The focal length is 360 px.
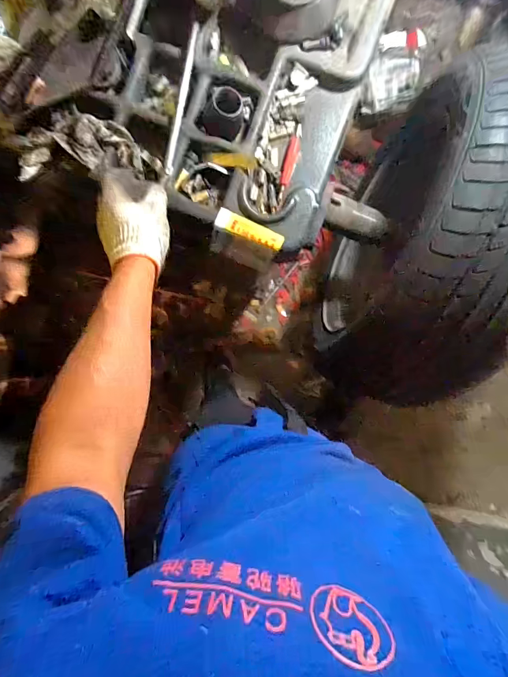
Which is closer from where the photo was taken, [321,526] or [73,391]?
[73,391]

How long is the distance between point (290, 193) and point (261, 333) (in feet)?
2.38

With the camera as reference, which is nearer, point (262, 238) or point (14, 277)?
point (262, 238)

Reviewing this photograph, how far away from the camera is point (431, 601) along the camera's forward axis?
0.34 m

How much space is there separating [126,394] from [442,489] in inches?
50.43

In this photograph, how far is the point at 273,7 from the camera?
50.6cm

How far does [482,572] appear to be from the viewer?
3.620 feet

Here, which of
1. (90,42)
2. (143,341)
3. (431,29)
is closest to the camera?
(143,341)

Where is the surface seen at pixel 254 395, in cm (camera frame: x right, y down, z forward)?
(0.3, 20.7, 133.3)

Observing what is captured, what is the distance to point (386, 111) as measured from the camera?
1098 millimetres

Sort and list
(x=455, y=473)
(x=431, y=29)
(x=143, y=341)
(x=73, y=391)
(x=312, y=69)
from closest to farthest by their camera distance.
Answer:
(x=73, y=391)
(x=143, y=341)
(x=312, y=69)
(x=431, y=29)
(x=455, y=473)

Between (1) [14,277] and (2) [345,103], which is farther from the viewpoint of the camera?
(1) [14,277]

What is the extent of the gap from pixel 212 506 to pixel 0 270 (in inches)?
38.55

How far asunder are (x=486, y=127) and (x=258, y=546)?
0.54 metres

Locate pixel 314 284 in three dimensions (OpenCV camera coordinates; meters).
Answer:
(0.230, -0.203, 1.376)

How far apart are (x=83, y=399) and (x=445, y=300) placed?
0.43m

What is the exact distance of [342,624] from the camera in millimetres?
166

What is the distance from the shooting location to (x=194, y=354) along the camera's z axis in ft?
4.36

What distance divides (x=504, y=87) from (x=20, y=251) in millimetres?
1161

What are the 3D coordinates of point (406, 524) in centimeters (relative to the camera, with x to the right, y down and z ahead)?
(16.2, 19.9, 38.9)

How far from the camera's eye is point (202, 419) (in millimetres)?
1280

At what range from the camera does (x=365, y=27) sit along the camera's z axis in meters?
0.54

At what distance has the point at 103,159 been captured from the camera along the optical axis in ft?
1.74
